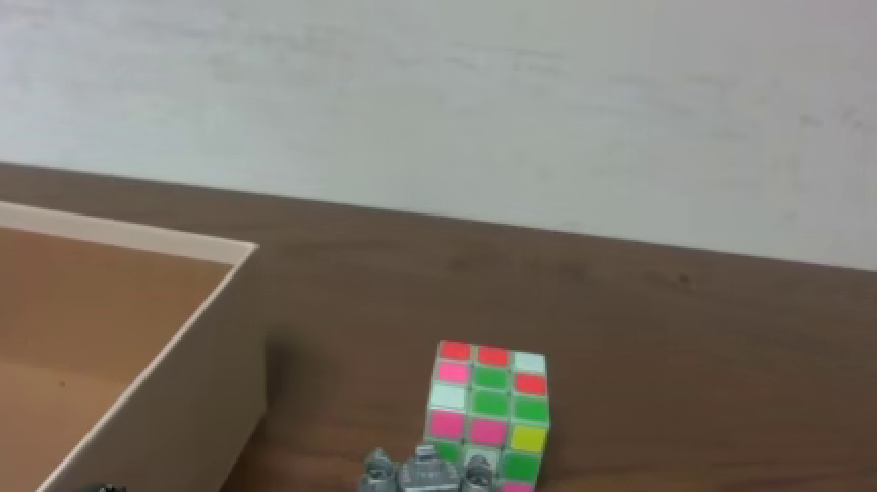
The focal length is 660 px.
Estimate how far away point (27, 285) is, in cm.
33.6
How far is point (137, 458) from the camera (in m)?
0.222
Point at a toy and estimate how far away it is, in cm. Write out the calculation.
Position in the image: (487, 409)
Opposite edges: (428, 415), (548, 434)
Apparent span = sqrt((548 - 428)**2 + (434 - 415)**2) = 121 px
Real span ~ 5.4 cm
Depth = focal length * real span / apparent span = 660 * 5.4 / 121 = 29.5 cm
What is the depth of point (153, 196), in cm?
58.0
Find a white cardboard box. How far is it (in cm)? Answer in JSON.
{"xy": [25, 340], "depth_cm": 35.6}
